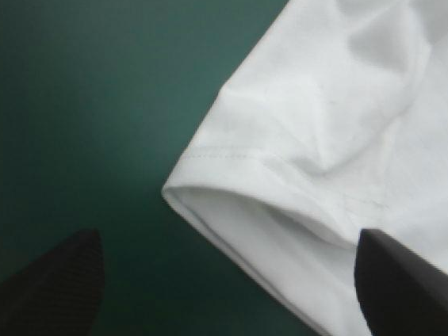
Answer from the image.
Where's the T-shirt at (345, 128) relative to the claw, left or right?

right

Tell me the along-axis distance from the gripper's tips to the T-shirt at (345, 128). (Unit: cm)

7.0

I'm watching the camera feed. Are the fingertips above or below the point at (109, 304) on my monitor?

above

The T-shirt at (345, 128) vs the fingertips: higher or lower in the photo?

higher

